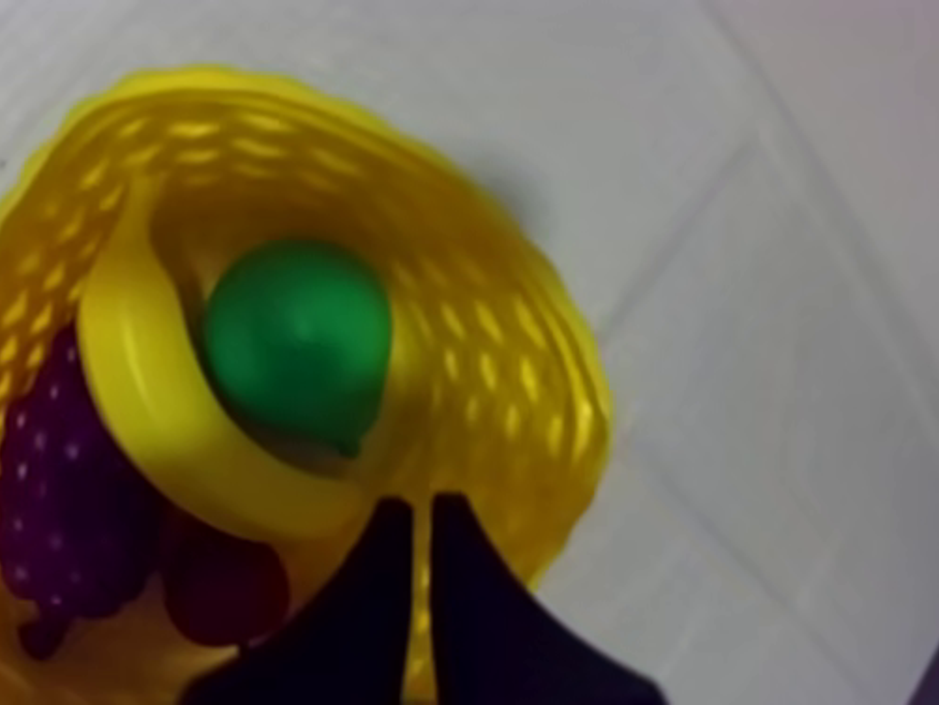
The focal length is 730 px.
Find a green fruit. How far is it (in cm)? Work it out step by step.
Location: (295, 327)
Endpoints: (269, 426), (331, 245)
Size in pixels = √((331 − 269)² + (426 − 245)²) = 191 px
True size ≈ 5.8 cm
Depth = focal length × true size / size in pixels = 730 × 5.8 / 191 = 22.2 cm
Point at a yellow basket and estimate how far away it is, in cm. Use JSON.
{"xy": [278, 160], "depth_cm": 18.5}
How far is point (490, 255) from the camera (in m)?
0.194
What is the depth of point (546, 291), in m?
0.192
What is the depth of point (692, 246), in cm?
33.5
